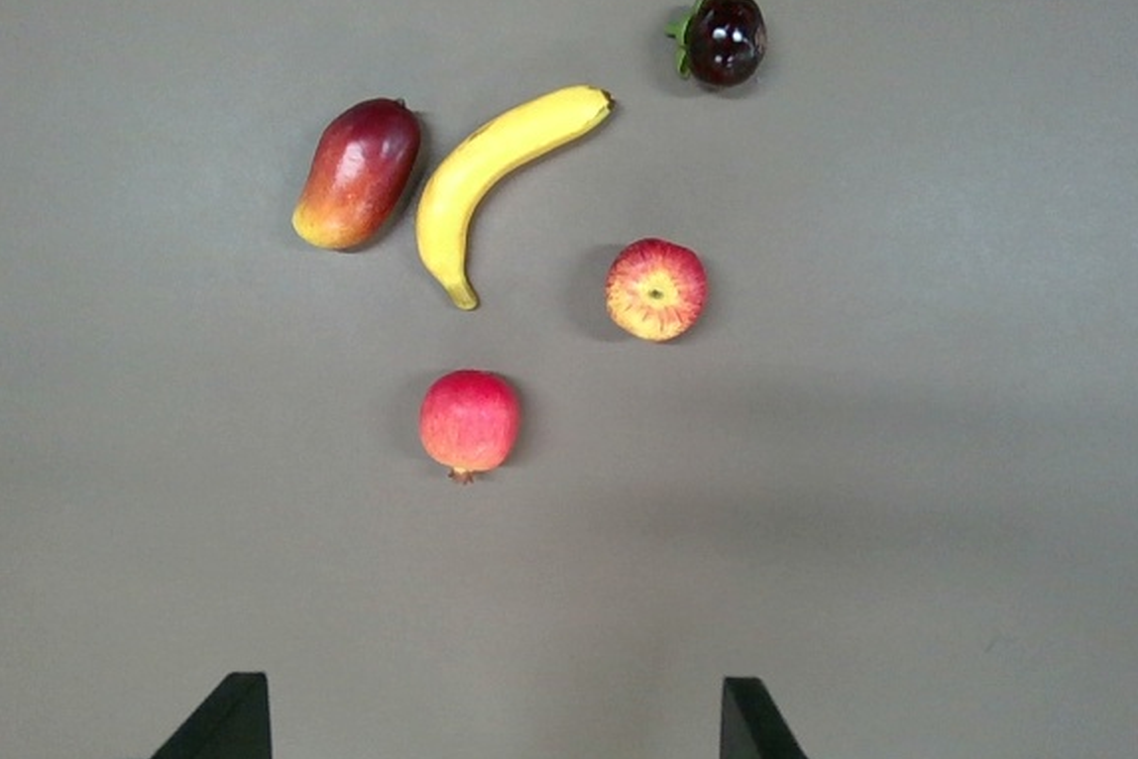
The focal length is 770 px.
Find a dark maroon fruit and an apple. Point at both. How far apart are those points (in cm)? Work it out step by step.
Dark maroon fruit: pixel (720, 36), depth ≈ 52.5 cm
Apple: pixel (659, 284), depth ≈ 54.5 cm
Offset across the image ≈ 17.2 cm
Depth offset = 54.5 - 52.5 = 2.0 cm
Distance = sqrt(offset across the image^2 + depth offset^2) = sqrt(17.2^2 + 2.0^2) = 17.3 cm
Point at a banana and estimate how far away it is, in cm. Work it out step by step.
Location: (526, 131)
Opposite edges: (430, 274), (557, 89)
Size in pixels = sqrt((557 - 430)^2 + (274 - 89)^2) = 224 px
Real size ≈ 16.4 cm
Depth = focal length * real size / size in pixels = 770 * 16.4 / 224 = 56.4 cm
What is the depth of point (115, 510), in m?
0.660
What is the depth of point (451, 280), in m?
0.591
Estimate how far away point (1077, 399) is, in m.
0.609
